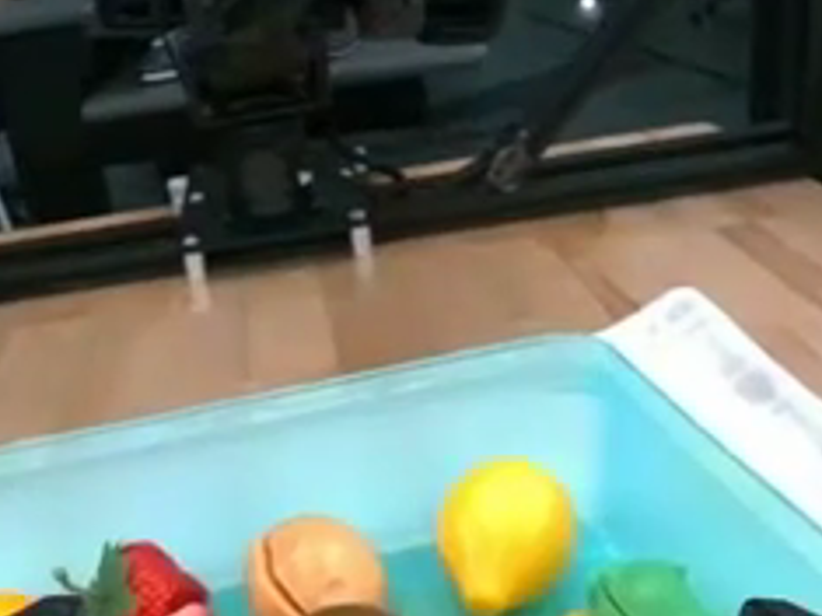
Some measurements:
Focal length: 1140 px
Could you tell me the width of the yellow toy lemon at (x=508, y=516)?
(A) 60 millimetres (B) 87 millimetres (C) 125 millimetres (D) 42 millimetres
(D) 42 millimetres
